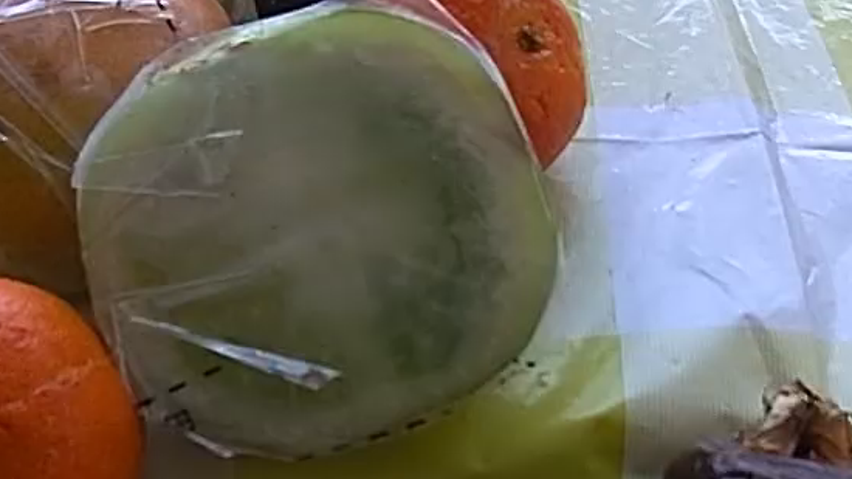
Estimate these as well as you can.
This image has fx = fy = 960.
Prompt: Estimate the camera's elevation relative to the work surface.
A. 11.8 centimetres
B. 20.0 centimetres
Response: A.

